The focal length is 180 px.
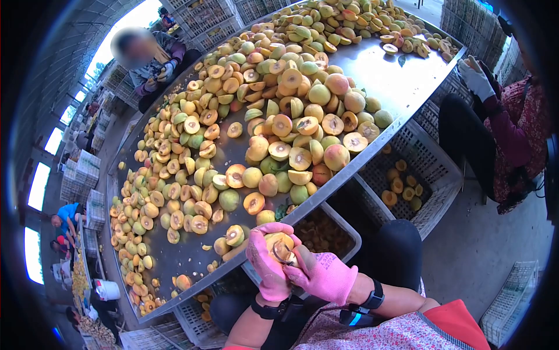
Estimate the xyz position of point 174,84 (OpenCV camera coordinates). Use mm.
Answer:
(-673, -577, 818)

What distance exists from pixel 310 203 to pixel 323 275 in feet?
0.55

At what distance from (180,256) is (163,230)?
0.14 metres

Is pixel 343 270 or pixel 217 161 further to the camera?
pixel 217 161

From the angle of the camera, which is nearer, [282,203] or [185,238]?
[282,203]

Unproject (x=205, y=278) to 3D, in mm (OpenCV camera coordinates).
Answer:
(-223, 272, 405)

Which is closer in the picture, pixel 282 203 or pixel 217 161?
pixel 282 203

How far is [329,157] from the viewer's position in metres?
0.40

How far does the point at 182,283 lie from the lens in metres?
0.45

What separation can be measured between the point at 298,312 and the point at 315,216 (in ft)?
1.50

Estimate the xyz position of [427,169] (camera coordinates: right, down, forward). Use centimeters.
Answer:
(62.3, -4.6, 61.0)

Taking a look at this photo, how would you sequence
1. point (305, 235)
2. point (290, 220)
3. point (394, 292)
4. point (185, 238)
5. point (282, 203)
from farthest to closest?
point (305, 235) → point (185, 238) → point (282, 203) → point (290, 220) → point (394, 292)

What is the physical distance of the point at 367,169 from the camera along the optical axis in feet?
2.60

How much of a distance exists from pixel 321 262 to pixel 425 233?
0.42m

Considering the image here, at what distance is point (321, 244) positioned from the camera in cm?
66.5

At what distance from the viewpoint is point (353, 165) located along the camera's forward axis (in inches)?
15.17

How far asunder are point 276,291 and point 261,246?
9.7cm

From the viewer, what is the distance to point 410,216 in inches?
26.43

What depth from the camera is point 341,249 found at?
2.098ft

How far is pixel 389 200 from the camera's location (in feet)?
2.25

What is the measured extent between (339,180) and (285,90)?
1.006ft

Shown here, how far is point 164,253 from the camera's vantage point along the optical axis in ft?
1.73

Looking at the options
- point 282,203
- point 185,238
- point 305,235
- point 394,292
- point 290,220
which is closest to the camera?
point 394,292
